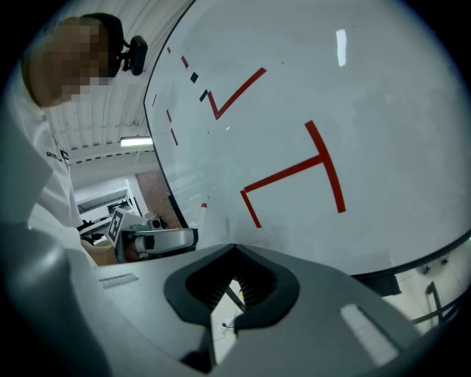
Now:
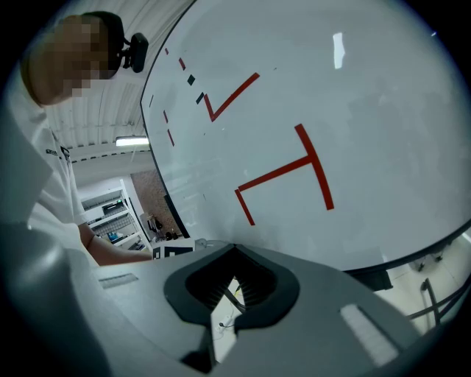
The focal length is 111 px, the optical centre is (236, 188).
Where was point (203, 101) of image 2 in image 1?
[207, 99]
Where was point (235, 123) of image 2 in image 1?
[240, 120]
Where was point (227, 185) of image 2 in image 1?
[232, 186]
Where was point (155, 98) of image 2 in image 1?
[158, 97]
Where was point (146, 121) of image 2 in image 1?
[149, 121]
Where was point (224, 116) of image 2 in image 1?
[228, 114]
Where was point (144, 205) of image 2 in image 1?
[149, 204]
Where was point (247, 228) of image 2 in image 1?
[253, 230]
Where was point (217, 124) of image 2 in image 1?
[221, 122]
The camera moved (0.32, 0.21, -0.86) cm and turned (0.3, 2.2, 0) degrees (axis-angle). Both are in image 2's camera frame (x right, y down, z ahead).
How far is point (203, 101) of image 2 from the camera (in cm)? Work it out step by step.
Same point in image 1: (207, 99)
Lens distortion: too large to triangulate
Depth ≈ 19.1 cm
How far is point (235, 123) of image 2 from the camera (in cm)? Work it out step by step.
Same point in image 1: (240, 120)
Lens distortion: too large to triangulate
Depth ≈ 17.0 cm
